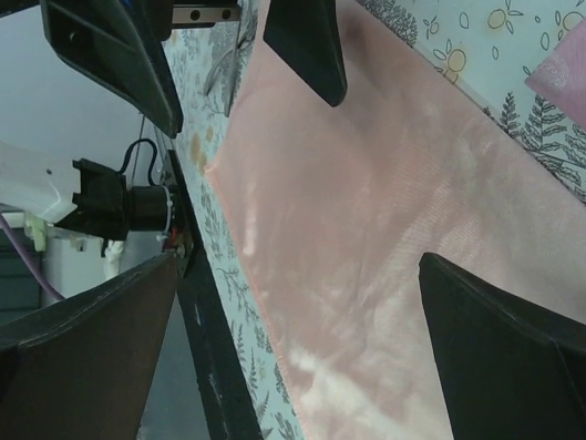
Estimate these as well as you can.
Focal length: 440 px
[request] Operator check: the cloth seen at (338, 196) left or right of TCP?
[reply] Right.
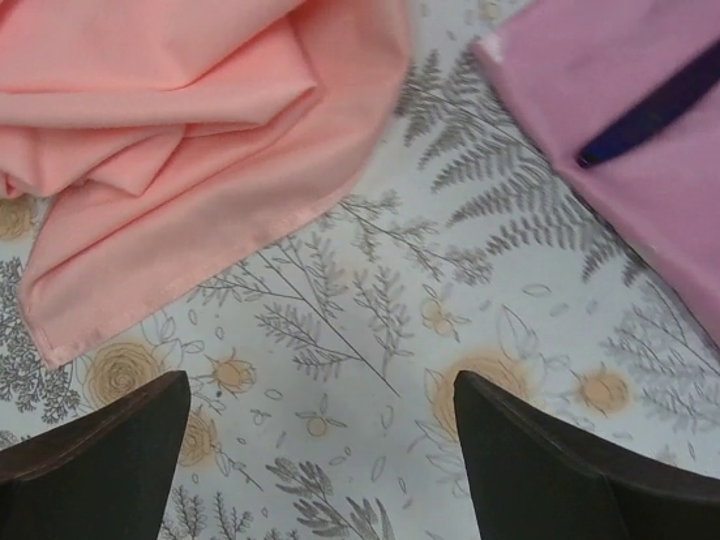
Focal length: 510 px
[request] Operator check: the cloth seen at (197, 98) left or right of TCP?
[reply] Left.
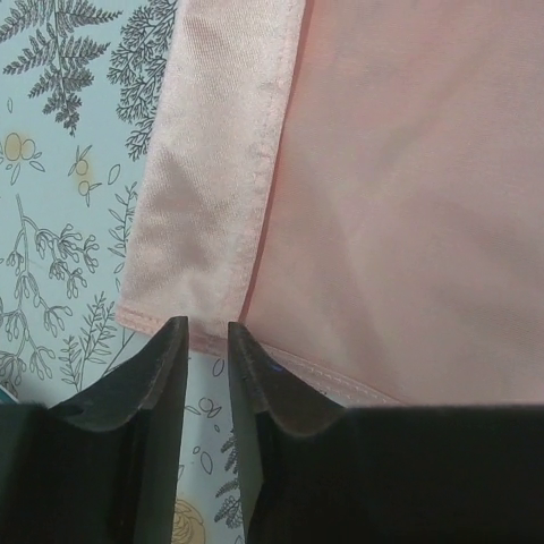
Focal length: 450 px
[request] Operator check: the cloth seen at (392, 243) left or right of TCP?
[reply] Right.
